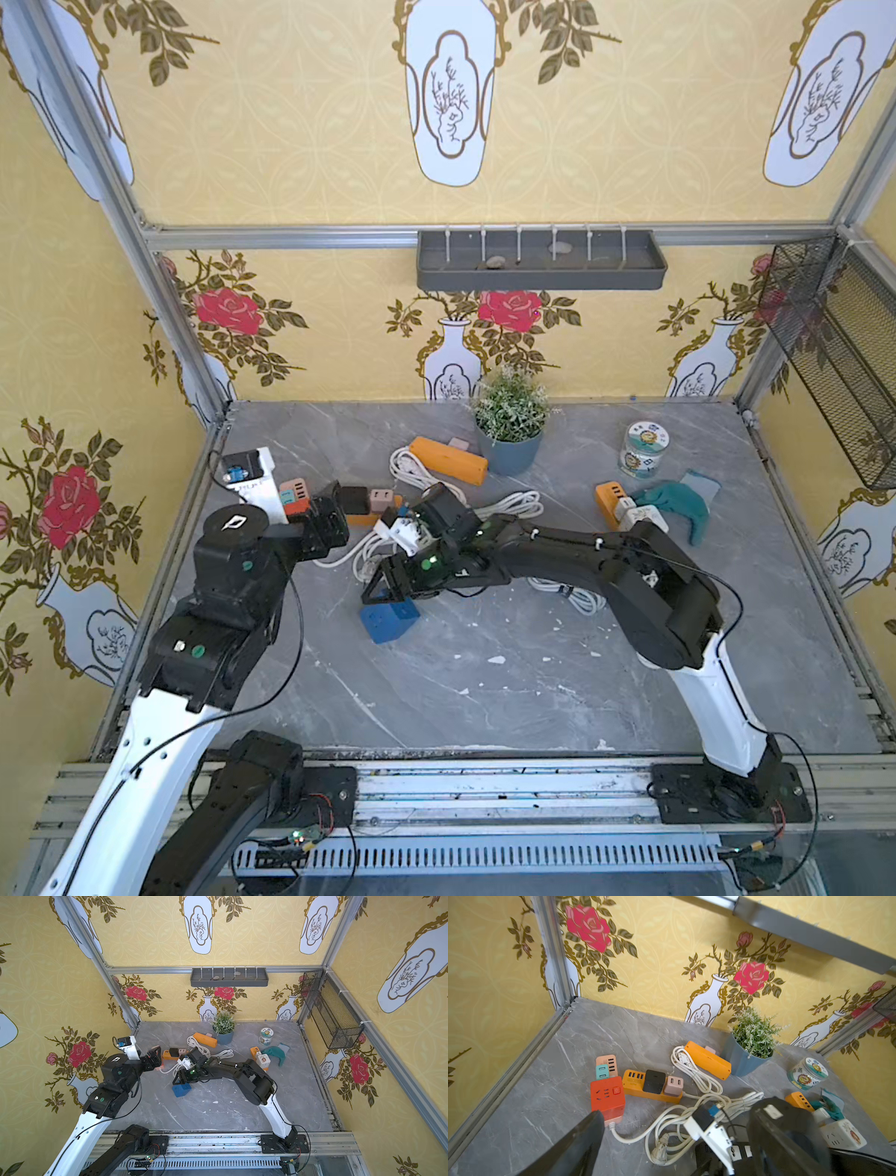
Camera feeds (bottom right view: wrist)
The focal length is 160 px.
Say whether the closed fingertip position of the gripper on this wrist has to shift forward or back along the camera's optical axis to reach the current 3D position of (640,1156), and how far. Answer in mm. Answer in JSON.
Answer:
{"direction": "forward", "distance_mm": 231}

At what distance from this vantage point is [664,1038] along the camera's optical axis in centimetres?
57.2

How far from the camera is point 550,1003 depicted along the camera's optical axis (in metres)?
0.530

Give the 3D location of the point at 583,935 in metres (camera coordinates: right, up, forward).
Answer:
(-0.275, 0.276, 0.479)

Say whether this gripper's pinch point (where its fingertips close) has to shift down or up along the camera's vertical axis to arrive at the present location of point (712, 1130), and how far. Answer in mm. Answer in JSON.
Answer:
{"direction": "down", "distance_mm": 96}

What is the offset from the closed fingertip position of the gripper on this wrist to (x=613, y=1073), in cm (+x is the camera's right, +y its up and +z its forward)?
(-15.3, -4.9, 30.6)

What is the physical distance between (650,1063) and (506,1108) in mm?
321

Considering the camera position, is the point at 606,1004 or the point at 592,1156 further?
the point at 606,1004

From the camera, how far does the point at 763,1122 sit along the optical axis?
0.082 meters

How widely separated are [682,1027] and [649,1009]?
0.510 ft

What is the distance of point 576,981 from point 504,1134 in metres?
0.450

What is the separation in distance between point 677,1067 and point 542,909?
1.781 ft

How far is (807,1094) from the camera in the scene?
0.562 metres

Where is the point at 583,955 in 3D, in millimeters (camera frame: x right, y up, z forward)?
(-297, 235, 516)

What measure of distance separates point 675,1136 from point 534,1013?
516 mm

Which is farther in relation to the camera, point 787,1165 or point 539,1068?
point 539,1068

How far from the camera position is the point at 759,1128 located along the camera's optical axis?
8.4 centimetres

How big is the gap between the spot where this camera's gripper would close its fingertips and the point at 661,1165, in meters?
0.303

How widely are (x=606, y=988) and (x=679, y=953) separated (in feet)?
0.974

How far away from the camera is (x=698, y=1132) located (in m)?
0.248

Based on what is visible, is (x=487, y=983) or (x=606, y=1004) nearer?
(x=487, y=983)

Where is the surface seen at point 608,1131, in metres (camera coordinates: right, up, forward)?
(-0.142, -0.205, 0.341)

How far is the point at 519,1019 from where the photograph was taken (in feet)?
1.374

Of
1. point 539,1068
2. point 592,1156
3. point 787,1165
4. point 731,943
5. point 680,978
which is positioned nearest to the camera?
point 787,1165

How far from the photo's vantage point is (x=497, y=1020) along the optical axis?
359mm

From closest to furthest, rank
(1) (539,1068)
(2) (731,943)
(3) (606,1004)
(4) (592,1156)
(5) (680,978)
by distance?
(4) (592,1156)
(1) (539,1068)
(2) (731,943)
(5) (680,978)
(3) (606,1004)

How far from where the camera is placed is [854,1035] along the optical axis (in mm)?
693
